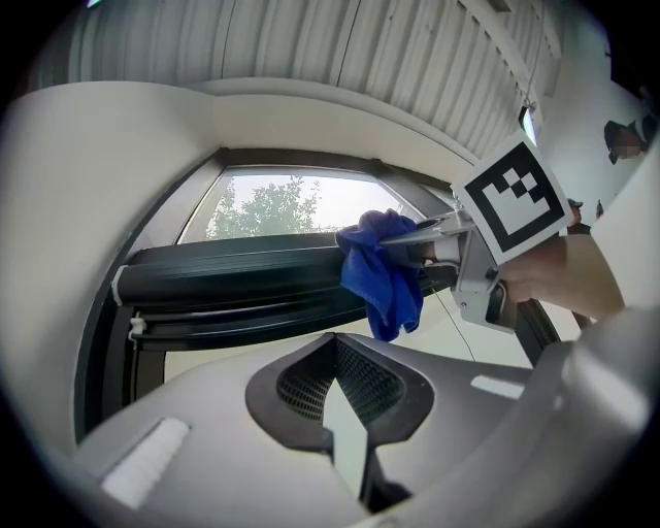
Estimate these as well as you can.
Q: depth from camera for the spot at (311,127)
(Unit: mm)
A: Approximately 704mm
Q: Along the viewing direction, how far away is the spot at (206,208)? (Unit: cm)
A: Approximately 44.8cm
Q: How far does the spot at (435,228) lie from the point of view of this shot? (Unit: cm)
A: Approximately 12.5cm
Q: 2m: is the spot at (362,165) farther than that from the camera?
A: No
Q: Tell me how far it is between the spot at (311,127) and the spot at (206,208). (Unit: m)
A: Approximately 0.694m
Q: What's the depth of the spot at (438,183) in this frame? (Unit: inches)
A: Approximately 48.4in
